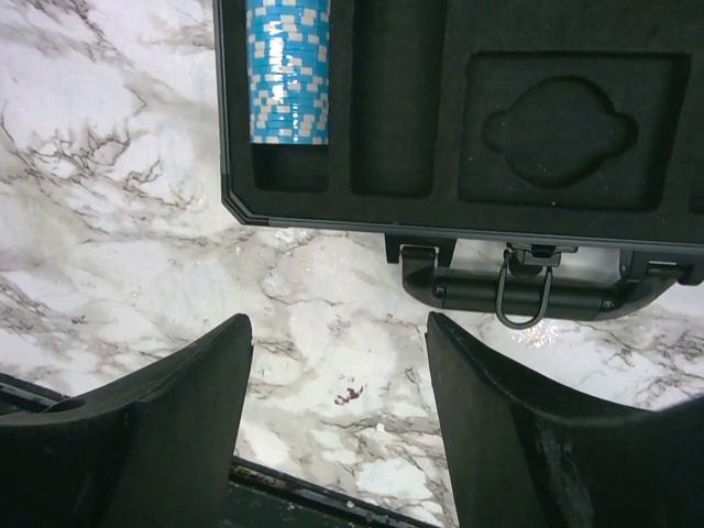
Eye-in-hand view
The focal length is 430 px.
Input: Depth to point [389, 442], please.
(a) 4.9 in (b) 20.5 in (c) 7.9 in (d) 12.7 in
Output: d
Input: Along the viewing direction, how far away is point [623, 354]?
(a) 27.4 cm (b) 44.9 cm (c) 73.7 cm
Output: a
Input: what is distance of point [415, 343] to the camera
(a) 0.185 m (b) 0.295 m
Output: b
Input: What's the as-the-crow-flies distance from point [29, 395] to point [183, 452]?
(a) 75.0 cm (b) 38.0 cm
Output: b
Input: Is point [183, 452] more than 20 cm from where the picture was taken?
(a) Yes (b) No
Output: b
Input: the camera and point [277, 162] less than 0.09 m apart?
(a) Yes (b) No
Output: b
